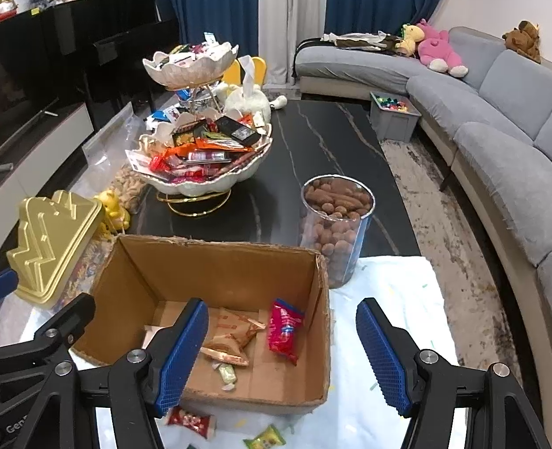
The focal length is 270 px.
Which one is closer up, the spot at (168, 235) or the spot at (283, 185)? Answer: the spot at (168, 235)
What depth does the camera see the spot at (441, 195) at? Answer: about 116.9 centimeters
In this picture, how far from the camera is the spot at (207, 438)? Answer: about 24.4 centimeters
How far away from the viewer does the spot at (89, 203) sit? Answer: about 37.5 centimeters
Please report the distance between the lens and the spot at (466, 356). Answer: about 63.7 centimeters
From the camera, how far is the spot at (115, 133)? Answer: about 49.5 centimeters
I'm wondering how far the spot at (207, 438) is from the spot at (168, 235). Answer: about 35.3 centimeters
